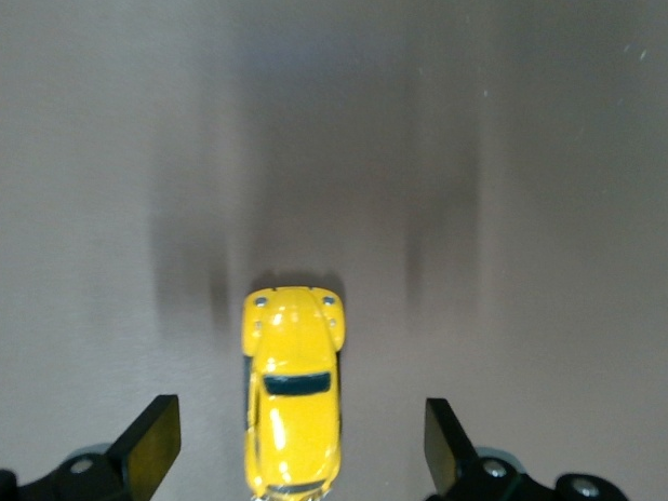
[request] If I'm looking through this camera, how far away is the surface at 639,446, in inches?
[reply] Close to 10.0 in.
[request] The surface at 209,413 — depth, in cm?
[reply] Somewhere near 20.5 cm.
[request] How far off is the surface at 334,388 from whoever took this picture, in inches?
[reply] It's about 7.3 in away.
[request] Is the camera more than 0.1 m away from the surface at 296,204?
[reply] yes
